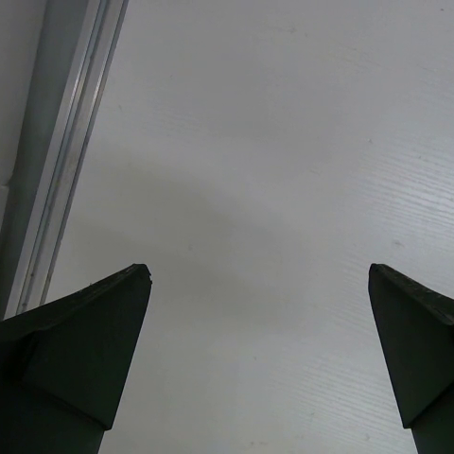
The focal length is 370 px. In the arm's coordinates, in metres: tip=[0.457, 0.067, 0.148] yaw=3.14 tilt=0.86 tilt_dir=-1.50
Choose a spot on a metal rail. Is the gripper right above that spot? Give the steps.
Metal rail: at (64, 161)
Spot straight below the gripper: (277, 248)
Offset right in the picture ~ -0.187 m
Offset up in the picture ~ 0.074 m
Picture right, in the arm's axes = (cos(yaw), sin(yaw)) = (cos(3.14), sin(3.14)) = (-1.000, 0.002)
Picture up, in the arm's axes = (-sin(yaw), cos(yaw)) = (-0.002, -1.000)
Move = offset right * picture right + offset up * picture up = -0.187 * (-1.000, 0.002) + 0.074 * (-0.002, -1.000) = (0.187, -0.074) m
Target = tip + move = (0.457, 0.067) + (0.187, -0.074) = (0.644, -0.007) m
Length of the move = sqrt(0.187**2 + (-0.074)**2) = 0.201 m
Lined up (within 0.02 m)? 0.201 >= 0.02, so no
